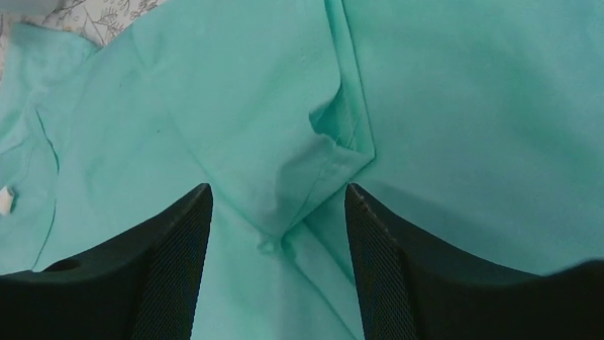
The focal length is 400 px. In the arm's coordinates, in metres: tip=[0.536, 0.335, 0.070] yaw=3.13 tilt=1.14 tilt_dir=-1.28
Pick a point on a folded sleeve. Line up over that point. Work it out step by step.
Folded sleeve: pixel (301, 148)
Where the gripper would land: (332, 197)
Gap right in the picture: about -0.016 m
Gap up in the picture: about 0.025 m
Picture right, in the arm's axes = (cos(yaw), sin(yaw)) = (cos(3.13), sin(3.13)) = (-1.000, 0.012)
Picture up, in the arm's axes = (-sin(yaw), cos(yaw)) = (-0.012, -1.000)
Move = gap right * picture right + gap up * picture up = -0.016 * (-1.000, 0.012) + 0.025 * (-0.012, -1.000) = (0.016, -0.025) m
Goal = tip + move = (0.536, 0.335) + (0.016, -0.025) = (0.552, 0.310) m
Distance to move = sqrt(0.016^2 + (-0.025)^2) = 0.030 m
Already lined up (within 0.02 m)? 0.030 >= 0.02, so no
